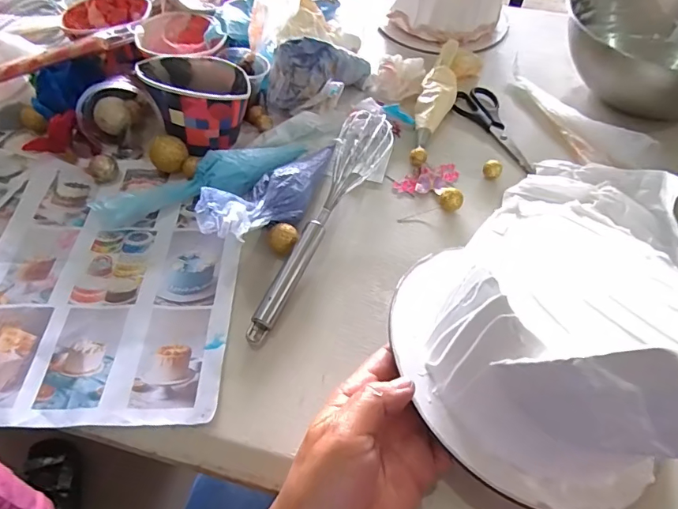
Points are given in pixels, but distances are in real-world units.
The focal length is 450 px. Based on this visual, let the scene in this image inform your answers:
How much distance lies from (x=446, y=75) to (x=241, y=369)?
1.388 ft

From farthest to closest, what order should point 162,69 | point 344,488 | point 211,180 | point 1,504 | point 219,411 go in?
point 1,504
point 162,69
point 211,180
point 219,411
point 344,488

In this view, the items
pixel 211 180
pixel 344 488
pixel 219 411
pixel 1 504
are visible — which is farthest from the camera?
pixel 1 504

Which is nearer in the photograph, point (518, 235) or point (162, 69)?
point (518, 235)

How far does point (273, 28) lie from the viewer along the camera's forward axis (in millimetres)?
497

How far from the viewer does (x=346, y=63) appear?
52.8cm

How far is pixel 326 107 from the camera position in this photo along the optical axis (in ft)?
1.698

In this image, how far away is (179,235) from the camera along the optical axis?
411 millimetres

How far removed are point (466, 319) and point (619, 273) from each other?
104 millimetres

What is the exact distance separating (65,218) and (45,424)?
198 millimetres

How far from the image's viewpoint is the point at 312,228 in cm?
39.0

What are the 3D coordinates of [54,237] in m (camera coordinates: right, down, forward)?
(-0.260, -0.016, 0.401)

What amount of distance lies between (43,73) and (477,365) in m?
0.511

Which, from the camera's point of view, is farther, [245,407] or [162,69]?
[162,69]

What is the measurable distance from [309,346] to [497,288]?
6.45 inches

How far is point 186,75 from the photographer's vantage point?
480mm

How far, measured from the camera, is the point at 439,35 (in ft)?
2.066

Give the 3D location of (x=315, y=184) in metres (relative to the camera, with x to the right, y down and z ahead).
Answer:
(-0.024, -0.069, 0.440)

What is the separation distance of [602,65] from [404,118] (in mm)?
231

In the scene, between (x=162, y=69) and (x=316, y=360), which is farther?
(x=162, y=69)

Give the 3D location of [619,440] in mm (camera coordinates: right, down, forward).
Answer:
(119, 79, 195)

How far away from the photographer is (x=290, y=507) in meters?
0.242

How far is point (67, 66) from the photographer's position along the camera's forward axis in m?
0.465
